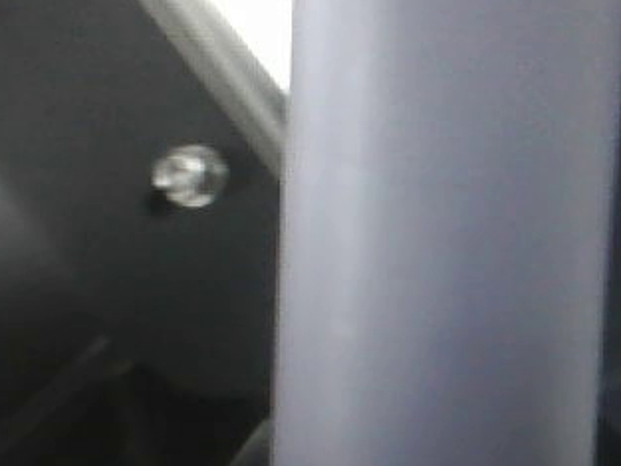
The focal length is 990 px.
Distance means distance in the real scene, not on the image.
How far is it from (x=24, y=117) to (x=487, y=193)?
0.247 feet

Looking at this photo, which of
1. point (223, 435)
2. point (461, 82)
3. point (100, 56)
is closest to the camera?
point (461, 82)

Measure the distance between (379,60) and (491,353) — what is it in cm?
2.6

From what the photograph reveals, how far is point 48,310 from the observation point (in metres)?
0.146

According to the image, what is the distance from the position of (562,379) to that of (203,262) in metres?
0.065

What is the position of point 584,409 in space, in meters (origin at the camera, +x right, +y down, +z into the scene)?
(0.024, 0.015, 0.085)

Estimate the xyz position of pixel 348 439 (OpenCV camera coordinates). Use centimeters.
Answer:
(0.3, 1.7, 8.3)

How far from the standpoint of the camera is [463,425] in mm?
81

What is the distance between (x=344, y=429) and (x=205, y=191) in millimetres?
59

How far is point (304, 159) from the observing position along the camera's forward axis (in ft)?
0.281

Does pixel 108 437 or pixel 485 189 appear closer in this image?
pixel 485 189

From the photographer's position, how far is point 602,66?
8.2 centimetres

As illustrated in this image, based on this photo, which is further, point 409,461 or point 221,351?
point 221,351

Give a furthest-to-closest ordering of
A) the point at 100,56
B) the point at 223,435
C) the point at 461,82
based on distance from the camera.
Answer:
the point at 223,435 → the point at 100,56 → the point at 461,82

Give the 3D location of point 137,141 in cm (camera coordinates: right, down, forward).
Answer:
(-2.3, -1.2, 13.5)

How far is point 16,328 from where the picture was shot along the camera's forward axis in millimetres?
148

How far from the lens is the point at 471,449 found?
81 millimetres

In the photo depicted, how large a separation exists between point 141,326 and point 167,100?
0.030 metres

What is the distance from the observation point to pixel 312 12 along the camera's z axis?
0.085m

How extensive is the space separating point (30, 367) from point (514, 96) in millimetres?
96

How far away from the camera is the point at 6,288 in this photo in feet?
0.482

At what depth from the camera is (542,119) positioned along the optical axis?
8.0cm

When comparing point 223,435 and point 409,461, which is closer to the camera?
point 409,461
